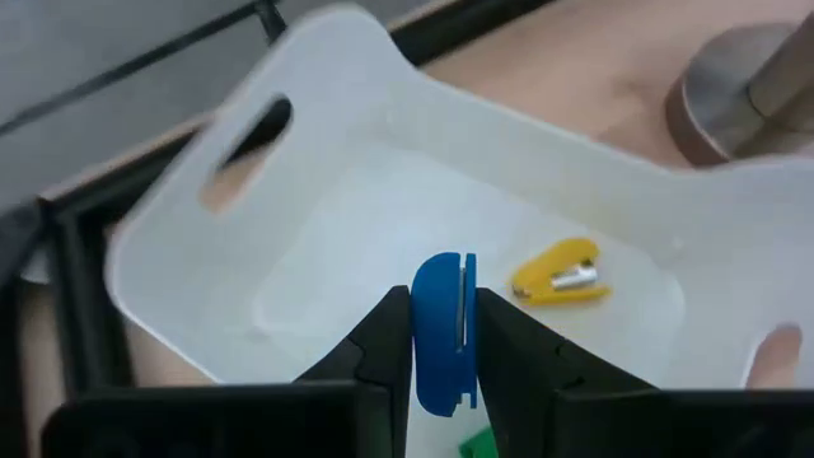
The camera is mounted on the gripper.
(1) Would you mind estimating how wide the yellow stapler is? In centimeters, please.
Solution: 2.5 cm.
(2) Please estimate the real-world length of the yellow stapler, taking its longest visible dimension. In centimeters, please.
Solution: 3.6 cm.
(3) the depth at the yellow stapler? In centimeters, please.
Solution: 17.8 cm.
